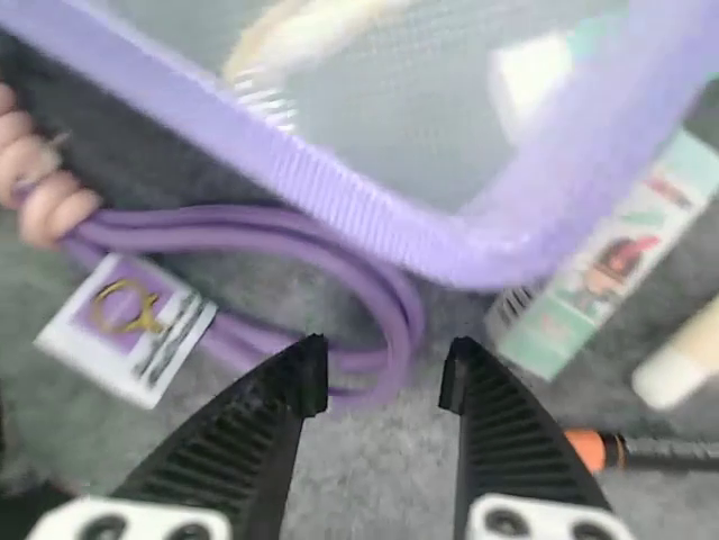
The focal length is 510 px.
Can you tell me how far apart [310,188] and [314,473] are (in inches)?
3.25

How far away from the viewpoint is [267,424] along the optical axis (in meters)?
0.100

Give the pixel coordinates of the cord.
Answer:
[281, 241]

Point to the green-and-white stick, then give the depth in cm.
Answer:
(597, 271), 11.2 cm

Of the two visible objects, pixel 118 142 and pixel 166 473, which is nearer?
pixel 166 473

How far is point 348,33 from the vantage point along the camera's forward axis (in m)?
0.111

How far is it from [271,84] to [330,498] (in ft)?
0.376

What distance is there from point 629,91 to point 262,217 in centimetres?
8.9

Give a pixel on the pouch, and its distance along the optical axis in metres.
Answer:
(451, 124), 0.115 metres

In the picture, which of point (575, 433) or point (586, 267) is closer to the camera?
point (586, 267)

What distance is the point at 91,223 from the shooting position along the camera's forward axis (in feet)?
0.413

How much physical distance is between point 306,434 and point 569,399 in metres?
0.073

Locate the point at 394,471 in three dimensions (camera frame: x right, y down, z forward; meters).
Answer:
(0.007, 0.057, 0.145)

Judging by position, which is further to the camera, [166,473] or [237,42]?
[237,42]

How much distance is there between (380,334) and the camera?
0.447 ft

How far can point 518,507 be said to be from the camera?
74 mm

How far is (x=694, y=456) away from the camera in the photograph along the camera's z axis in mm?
138

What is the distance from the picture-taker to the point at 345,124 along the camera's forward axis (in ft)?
0.380

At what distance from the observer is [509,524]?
0.074m

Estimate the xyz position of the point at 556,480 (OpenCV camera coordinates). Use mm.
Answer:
(30, 34, 82)
